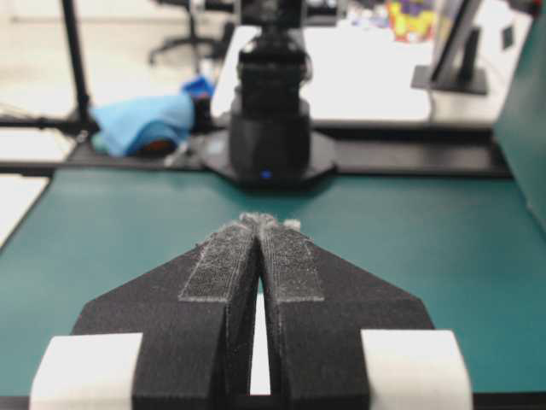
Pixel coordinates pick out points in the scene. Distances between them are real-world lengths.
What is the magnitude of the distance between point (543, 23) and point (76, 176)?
2.148ft

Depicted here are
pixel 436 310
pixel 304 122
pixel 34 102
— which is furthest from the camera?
pixel 34 102

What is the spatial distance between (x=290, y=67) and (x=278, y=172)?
152mm

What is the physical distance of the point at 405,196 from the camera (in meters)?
0.783

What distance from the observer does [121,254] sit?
0.638 metres

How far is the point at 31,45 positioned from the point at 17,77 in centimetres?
78.2

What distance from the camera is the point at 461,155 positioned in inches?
35.23

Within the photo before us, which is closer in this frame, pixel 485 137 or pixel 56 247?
pixel 56 247

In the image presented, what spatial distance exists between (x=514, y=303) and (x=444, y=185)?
26.4 cm

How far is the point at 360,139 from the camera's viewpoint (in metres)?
0.951

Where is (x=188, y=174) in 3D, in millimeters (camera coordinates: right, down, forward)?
(-118, -56, 812)

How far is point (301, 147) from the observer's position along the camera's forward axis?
76.6 cm

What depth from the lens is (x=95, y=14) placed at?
14.436 feet

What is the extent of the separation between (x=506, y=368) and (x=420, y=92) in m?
0.734

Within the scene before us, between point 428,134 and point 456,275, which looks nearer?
point 456,275

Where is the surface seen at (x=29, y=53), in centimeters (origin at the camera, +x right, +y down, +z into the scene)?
(-177.5, -117.9, 409.3)

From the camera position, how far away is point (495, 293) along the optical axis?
1.982 ft

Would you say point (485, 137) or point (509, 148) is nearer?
point (509, 148)

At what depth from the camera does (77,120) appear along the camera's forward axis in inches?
37.11

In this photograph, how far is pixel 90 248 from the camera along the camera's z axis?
64.5 centimetres

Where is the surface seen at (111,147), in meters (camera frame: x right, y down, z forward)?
(-0.243, -0.101, 0.852)

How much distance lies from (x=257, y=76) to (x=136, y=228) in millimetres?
240

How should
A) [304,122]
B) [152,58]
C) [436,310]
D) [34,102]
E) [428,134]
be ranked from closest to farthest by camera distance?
[436,310]
[304,122]
[428,134]
[34,102]
[152,58]
